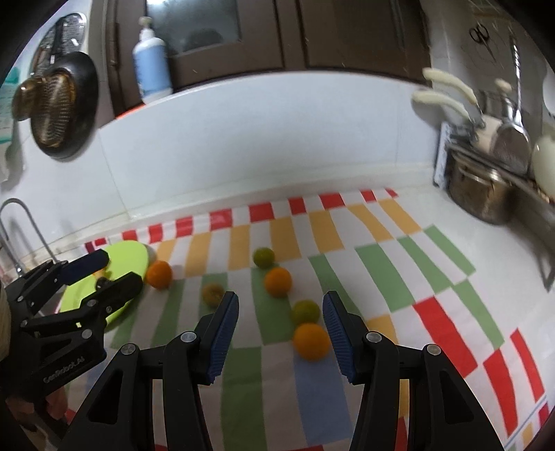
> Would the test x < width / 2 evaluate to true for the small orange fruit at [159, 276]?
yes
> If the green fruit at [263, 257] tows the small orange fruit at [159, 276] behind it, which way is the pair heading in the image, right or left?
right
